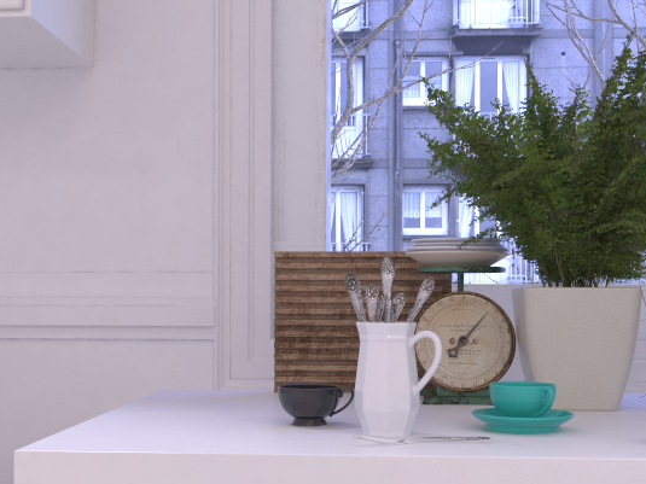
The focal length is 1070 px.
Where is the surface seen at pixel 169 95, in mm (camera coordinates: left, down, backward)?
(304, -288, -2133)

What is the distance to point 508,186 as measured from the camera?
4.90 ft

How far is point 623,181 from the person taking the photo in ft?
4.75

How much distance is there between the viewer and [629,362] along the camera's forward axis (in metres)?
1.49

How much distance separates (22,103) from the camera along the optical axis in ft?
7.05

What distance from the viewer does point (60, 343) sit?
2118mm

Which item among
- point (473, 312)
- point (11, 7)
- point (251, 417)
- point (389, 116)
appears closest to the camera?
point (251, 417)

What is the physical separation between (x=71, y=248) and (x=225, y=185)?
0.33 metres

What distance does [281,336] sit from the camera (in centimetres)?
178

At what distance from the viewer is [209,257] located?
83.1 inches

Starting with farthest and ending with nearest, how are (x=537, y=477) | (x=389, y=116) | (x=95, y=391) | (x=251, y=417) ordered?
(x=389, y=116)
(x=95, y=391)
(x=251, y=417)
(x=537, y=477)

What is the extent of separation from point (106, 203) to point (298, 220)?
15.1 inches

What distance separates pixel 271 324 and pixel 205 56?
0.54m

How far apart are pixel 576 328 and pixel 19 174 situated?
3.90ft

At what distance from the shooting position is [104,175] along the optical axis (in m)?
2.13

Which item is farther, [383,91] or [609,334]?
[383,91]

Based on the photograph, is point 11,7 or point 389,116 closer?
point 11,7

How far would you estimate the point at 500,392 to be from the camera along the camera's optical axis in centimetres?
126

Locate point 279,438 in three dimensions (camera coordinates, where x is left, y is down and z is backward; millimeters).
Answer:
(49, 221, -1192)

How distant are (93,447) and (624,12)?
15.9ft

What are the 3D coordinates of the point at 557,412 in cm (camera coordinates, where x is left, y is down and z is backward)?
(-29, 21, -131)

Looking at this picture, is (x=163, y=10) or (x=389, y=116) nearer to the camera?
(x=163, y=10)

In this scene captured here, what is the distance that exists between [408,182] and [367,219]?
28cm
